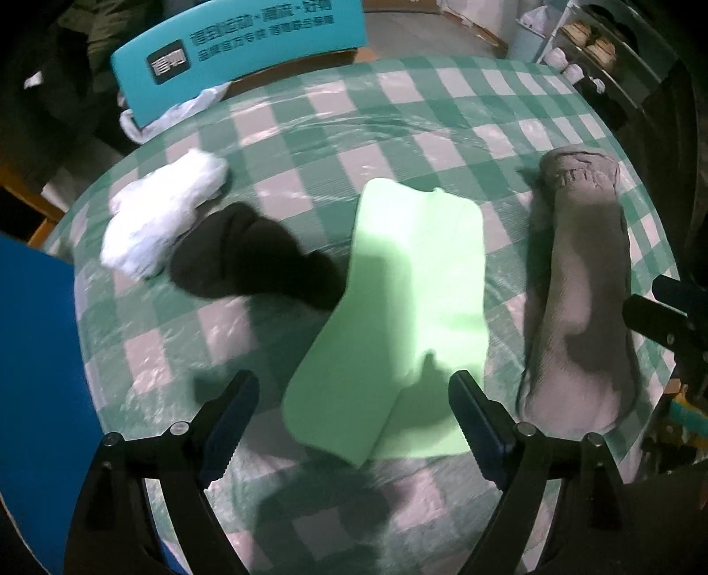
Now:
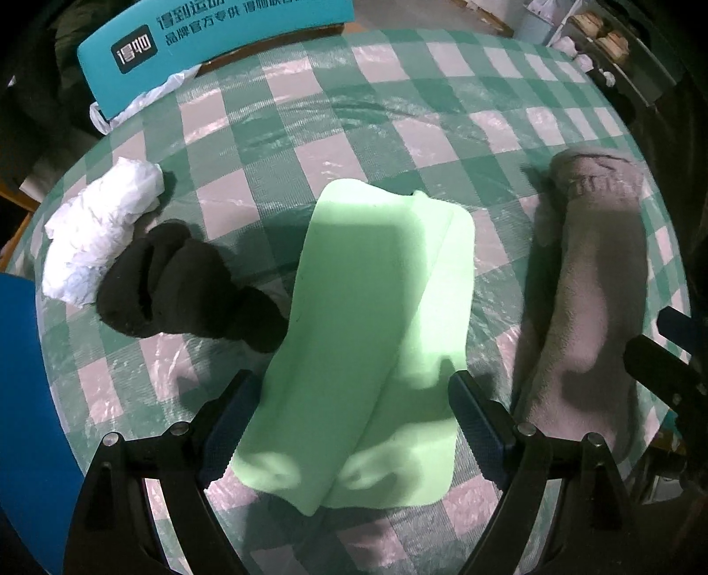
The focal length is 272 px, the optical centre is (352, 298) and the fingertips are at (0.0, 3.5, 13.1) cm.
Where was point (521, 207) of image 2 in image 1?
[518, 201]
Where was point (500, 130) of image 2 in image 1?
[498, 140]
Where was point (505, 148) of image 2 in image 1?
[503, 154]
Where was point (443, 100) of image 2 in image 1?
[452, 117]
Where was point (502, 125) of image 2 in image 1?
[500, 136]
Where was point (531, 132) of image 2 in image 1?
[524, 140]
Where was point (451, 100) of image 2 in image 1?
[457, 117]
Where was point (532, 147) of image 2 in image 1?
[525, 153]
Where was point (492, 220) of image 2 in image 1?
[495, 210]
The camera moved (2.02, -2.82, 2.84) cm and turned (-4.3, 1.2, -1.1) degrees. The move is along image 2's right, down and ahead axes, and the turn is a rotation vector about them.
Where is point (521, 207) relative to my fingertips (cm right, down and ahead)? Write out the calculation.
Same point in image 1: (518, 201)
Lens distortion: too large to triangulate
Depth by eye ≈ 13.8 cm
Right of the camera ≈ 10.5 cm
Down from the camera ≈ -5.6 cm
From the fingertips = (right, down, depth) − fingertips = (10.5, -5.6, 13.8) − (0.0, 3.5, 13.1) = (10.5, -9.1, 0.7) cm
Is that point where the fingertips would close? no
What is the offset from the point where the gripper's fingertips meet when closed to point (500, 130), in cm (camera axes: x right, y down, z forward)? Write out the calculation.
Same point in image 1: (498, 140)
Lens distortion: too large to triangulate
Depth by eye ≈ 14.0 cm
Right of the camera ≈ 10.2 cm
Down from the camera ≈ -11.6 cm
From the fingertips = (right, down, depth) − fingertips = (10.2, -11.6, 14.0) − (0.0, 3.5, 13.1) = (10.2, -15.1, 0.9) cm
Is that point where the fingertips would close? no
